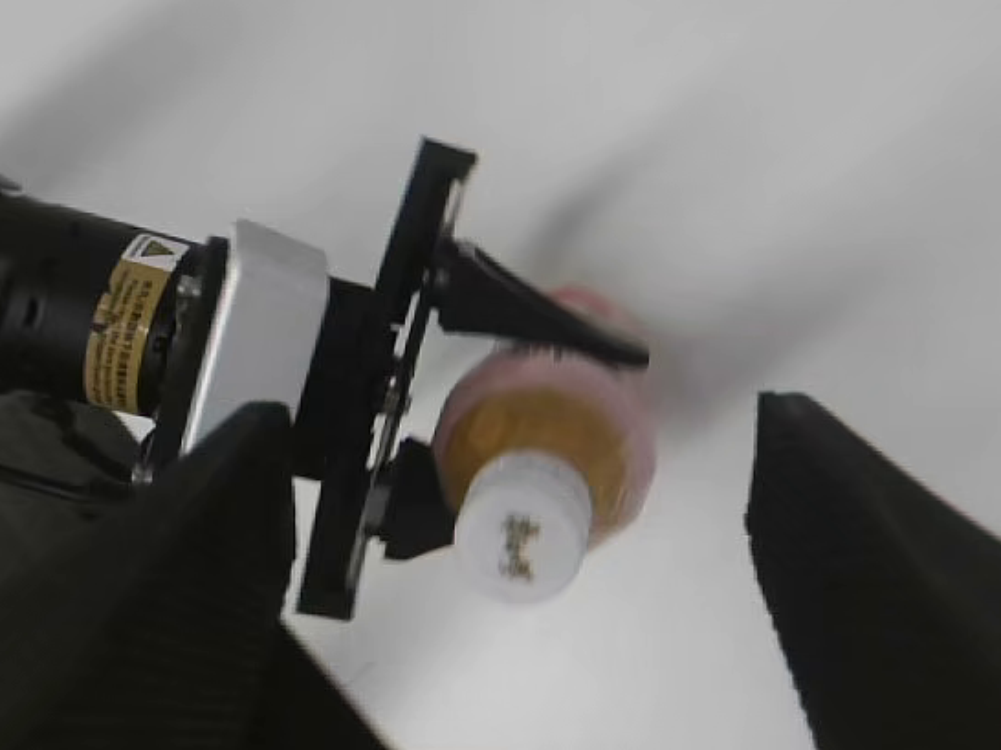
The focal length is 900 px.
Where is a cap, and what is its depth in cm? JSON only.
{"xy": [523, 529], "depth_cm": 21.4}
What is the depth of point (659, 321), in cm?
42.7
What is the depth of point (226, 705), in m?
0.097
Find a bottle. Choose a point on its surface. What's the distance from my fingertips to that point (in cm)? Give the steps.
Where the fingertips would meet: pixel (525, 465), depth ≈ 12.1 cm
Bottle: pixel (558, 420), depth ≈ 26.0 cm
Ahead = object depth − fingertip depth = 26.0 − 12.1 = 13.9 cm
Right of the fingertips ≈ 0.8 cm
Down from the fingertips ≈ 1.6 cm
Total distance = √(ahead² + right² + down²) = √(13.9² + 0.8² + 1.6²) = 14.0 cm
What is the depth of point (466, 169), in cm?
30.0
